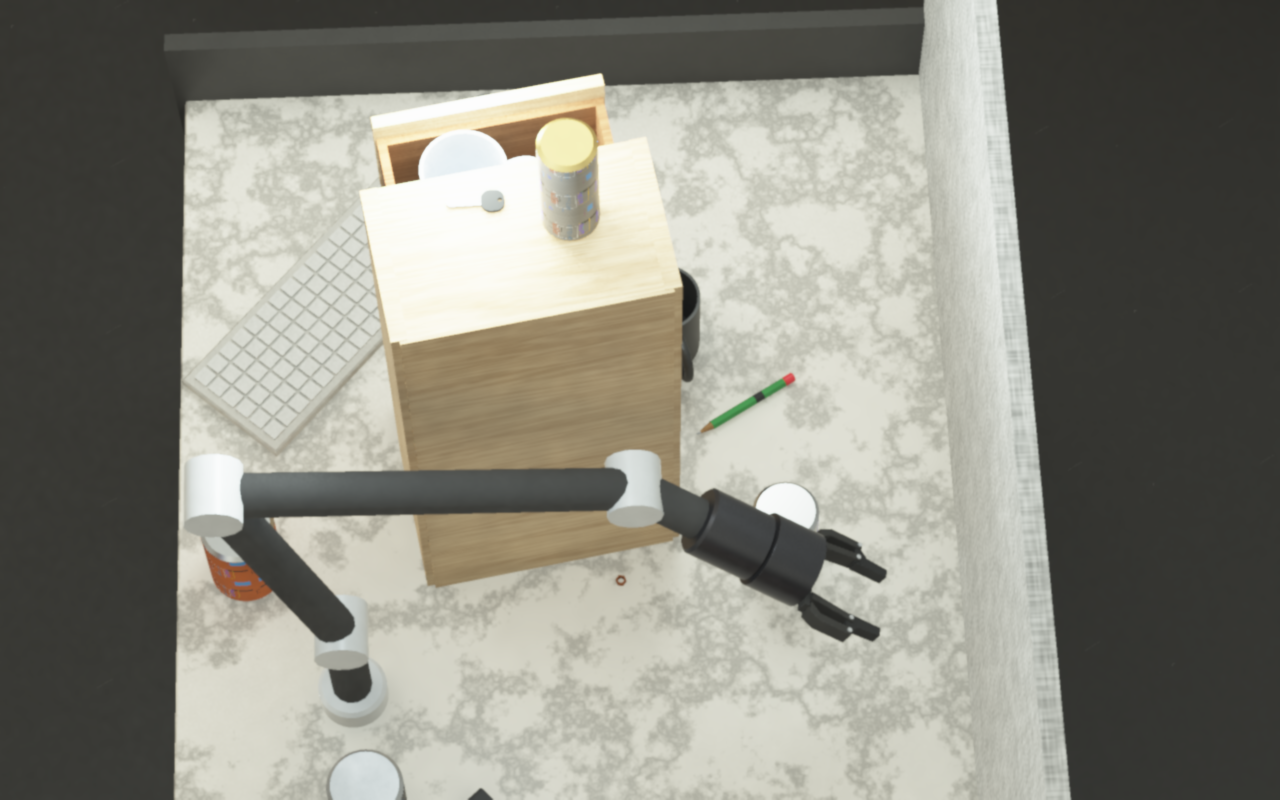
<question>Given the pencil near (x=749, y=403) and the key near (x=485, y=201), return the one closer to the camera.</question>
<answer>The key, I think.</answer>
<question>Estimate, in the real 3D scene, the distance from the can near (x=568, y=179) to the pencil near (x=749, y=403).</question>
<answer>The distance is about 0.69 m.</answer>
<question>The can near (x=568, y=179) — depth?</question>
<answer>Roughly 3.13 m.</answer>
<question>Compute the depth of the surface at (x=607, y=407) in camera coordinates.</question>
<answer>Maybe 3.40 m.</answer>
